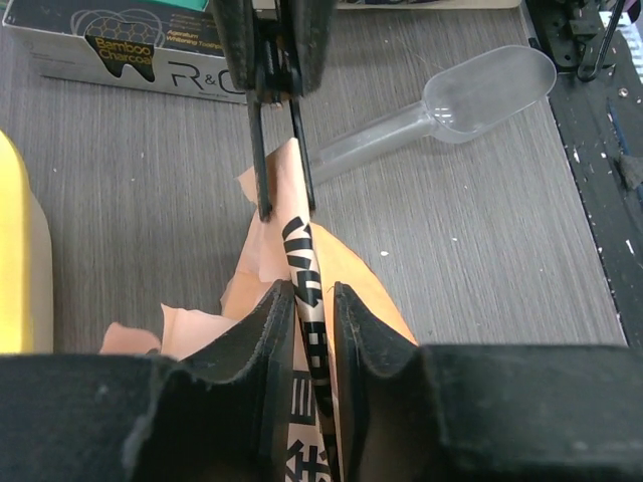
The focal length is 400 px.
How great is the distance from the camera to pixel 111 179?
0.302 metres

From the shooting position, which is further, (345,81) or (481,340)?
(345,81)

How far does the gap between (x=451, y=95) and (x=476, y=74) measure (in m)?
0.025

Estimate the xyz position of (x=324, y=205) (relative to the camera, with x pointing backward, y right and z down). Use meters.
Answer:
(-0.318, 0.001, -0.030)

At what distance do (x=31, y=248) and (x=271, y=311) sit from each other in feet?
0.577

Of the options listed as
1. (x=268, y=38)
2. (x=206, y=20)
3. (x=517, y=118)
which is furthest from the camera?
(x=517, y=118)

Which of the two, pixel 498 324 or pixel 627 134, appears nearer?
pixel 498 324

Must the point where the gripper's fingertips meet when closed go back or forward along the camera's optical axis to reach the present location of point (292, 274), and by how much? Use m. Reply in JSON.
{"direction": "back", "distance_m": 0.024}

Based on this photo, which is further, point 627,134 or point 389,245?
point 627,134

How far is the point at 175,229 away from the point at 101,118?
0.112 metres

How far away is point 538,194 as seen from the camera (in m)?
0.347

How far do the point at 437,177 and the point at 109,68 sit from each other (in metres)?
0.279

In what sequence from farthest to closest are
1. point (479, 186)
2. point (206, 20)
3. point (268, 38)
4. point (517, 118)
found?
point (517, 118) > point (479, 186) > point (206, 20) > point (268, 38)

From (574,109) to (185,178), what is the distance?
365 mm

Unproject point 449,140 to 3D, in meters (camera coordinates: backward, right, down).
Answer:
(-0.328, 0.106, -0.086)

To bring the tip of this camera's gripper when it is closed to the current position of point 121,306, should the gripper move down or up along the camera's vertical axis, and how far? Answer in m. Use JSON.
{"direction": "down", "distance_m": 0.027}

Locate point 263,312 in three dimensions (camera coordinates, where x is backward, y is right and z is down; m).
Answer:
(-0.108, -0.016, 0.019)

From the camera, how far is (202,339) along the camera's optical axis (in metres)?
0.161

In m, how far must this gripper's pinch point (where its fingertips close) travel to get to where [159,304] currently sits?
0.176

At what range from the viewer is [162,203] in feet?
0.991

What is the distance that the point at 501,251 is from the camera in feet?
1.073

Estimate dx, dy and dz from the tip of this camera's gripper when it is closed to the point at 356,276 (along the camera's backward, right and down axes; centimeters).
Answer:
(-7.5, 2.3, 0.1)

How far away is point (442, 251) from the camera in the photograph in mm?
320

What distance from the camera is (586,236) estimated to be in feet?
1.121

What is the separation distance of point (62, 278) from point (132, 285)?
1.90 inches

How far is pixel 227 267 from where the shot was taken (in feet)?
0.968

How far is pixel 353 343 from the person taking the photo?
8.7 centimetres
